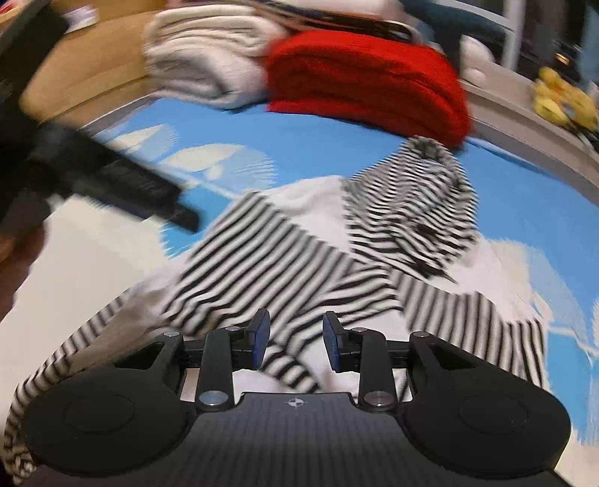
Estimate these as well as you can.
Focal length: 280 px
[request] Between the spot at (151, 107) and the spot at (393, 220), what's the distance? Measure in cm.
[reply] 112.9 cm
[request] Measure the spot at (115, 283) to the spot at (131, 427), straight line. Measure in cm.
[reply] 39.7 cm
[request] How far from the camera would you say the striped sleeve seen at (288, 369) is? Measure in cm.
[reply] 26.2 cm
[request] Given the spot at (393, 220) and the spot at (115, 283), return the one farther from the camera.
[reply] the spot at (393, 220)
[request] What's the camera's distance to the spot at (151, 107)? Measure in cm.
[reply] 99.0 cm
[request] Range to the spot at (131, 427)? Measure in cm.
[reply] 4.1 cm
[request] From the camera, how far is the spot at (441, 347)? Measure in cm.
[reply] 7.7 cm
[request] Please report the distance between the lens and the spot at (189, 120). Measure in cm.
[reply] 85.2 cm
